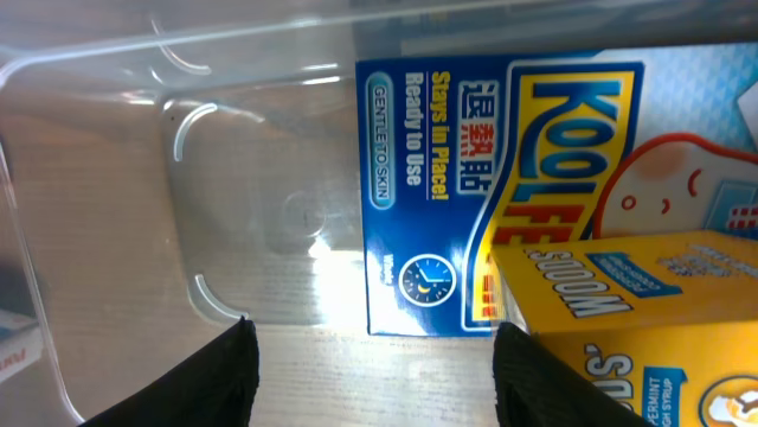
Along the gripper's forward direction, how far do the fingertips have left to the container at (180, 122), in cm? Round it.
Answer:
About 10 cm, forward only.
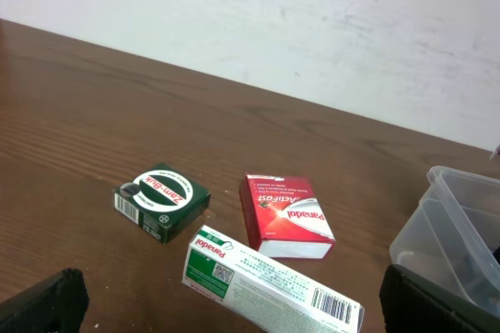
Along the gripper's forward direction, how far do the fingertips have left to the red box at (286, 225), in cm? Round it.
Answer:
About 16 cm, forward only.
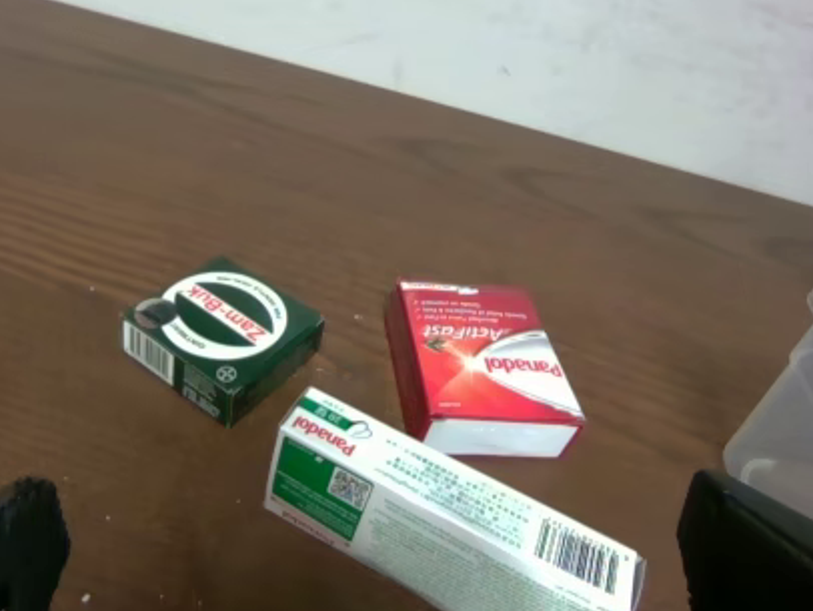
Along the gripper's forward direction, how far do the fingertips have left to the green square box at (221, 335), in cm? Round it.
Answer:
About 17 cm, forward only.
